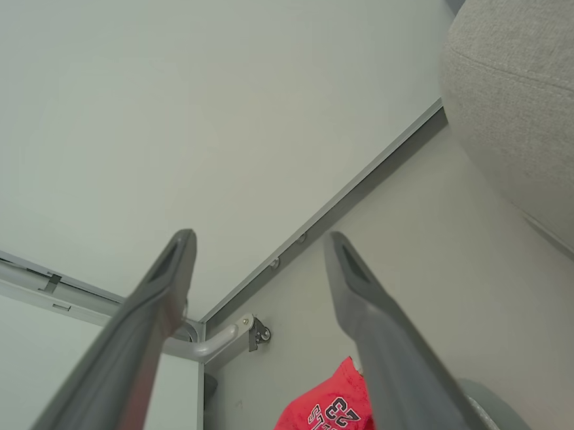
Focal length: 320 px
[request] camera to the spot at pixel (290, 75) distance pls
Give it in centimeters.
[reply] Estimated at 56.2 centimeters.
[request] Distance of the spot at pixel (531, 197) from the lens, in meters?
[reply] The camera is 0.307 meters from the spot at pixel (531, 197).
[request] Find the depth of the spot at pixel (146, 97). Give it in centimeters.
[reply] 53.0 centimeters from the camera.
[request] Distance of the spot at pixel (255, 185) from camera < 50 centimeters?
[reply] No.
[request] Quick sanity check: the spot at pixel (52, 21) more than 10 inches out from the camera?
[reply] Yes.
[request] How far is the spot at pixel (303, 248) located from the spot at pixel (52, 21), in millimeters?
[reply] Somewhere around 695 millimeters.
